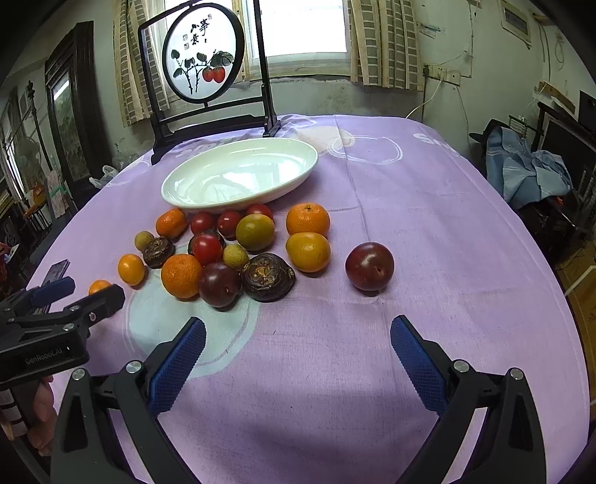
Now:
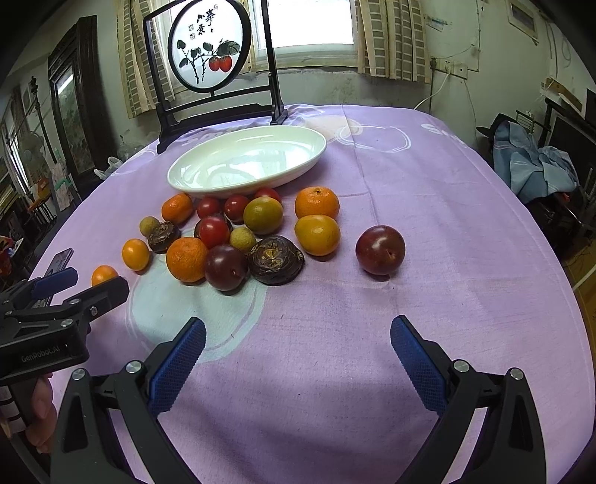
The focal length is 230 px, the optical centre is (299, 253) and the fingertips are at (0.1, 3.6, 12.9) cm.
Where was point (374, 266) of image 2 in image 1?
[363, 283]
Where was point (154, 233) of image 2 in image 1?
[149, 248]
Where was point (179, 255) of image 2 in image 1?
[174, 272]
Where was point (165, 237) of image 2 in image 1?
[160, 253]
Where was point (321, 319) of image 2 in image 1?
[312, 335]
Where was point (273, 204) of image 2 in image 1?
[265, 221]
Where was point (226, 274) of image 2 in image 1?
[220, 291]
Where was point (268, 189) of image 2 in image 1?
[259, 205]
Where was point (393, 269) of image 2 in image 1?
[382, 285]
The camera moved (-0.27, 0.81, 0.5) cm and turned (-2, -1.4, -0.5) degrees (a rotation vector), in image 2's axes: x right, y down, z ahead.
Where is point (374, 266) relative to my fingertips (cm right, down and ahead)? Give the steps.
Same point in image 1: (363, 283)
Lens distortion: small
With the camera's turn undone = (363, 283) rotated by (2, 1.4, 0.5) degrees = (369, 276)
Disparity in y = 276 − 266 = 10 px
Pixels from centre = 276 − 253 = 23 px
Depth = (focal length × move down − pixels from centre × move ahead) / disparity = (230 × 0.81 − 23 × 0.5) / 10 = (186.3 − 11.5) / 10 = 174.8 / 10 = 17.5 cm
Right of the camera ≈ 5.9 cm
Down from the camera ≈ 1.1 cm
From the fingertips = (right, down, depth) − fingertips = (5.9, 1.1, 17.5) − (0.1, 3.6, 12.9) = (5.8, -2.5, 4.6) cm
Between the fingers? no
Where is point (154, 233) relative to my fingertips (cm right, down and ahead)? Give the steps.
Same point in image 1: (149, 248)
Lens distortion: too large to triangulate
Depth by eye ≈ 23.2 cm
Right of the camera ≈ -17.1 cm
Down from the camera ≈ -2.4 cm
From the fingertips = (right, down, depth) − fingertips = (-17.1, -2.4, 23.2) − (0.1, 3.6, 12.9) = (-17.2, -6.0, 10.3) cm
Between the fingers? no
